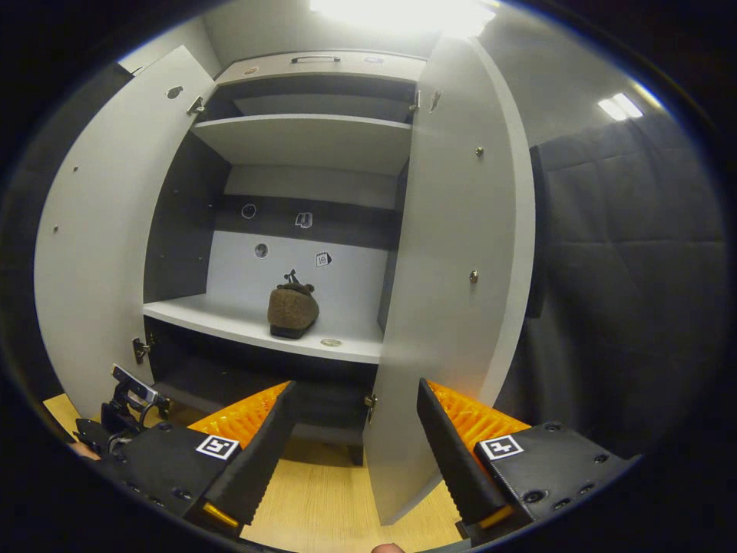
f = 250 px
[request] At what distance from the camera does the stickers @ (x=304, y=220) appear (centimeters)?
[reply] Close to 63.9 cm.
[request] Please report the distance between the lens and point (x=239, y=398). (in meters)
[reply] 0.393 m.
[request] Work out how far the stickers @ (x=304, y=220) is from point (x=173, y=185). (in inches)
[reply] The distance is about 14.4 in.
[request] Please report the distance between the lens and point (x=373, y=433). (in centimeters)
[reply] The depth is 29.4 cm.
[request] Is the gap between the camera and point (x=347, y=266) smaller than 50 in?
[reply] Yep
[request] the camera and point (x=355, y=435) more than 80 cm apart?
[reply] Nope
